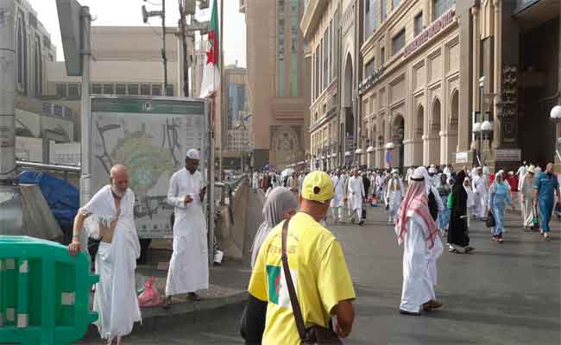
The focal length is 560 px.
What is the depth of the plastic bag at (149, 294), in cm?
627.7
